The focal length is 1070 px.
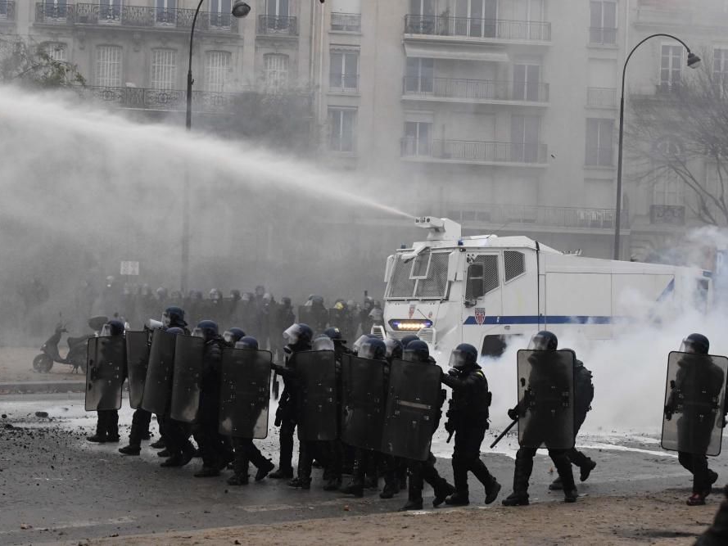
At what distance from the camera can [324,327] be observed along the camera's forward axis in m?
24.5

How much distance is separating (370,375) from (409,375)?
62 centimetres

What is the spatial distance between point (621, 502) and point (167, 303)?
760 inches

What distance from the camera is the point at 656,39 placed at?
3860 cm

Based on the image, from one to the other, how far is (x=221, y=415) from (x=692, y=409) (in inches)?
161

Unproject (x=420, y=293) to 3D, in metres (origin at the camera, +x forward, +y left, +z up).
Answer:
(16.48, -0.87, -0.32)

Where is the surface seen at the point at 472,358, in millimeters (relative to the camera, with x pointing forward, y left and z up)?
(8933, -910, -718)

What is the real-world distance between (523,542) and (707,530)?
13.9 feet

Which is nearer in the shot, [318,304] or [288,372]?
[288,372]

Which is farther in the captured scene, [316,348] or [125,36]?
[125,36]

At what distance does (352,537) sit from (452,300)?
30.4ft

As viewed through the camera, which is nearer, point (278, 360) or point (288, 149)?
point (278, 360)

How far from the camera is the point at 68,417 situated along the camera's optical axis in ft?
45.0

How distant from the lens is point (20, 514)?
781 cm

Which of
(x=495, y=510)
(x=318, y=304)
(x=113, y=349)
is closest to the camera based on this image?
(x=495, y=510)

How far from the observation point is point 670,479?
411 inches

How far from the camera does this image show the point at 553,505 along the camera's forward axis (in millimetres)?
8753

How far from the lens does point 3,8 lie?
126 ft

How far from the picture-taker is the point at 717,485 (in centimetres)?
1017

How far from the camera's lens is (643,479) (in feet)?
34.2

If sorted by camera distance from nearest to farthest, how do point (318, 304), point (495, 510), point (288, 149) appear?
point (495, 510) → point (318, 304) → point (288, 149)

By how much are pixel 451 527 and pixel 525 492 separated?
1.47m

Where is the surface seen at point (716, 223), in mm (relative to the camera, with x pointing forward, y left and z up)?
(38686, -12735, 1773)
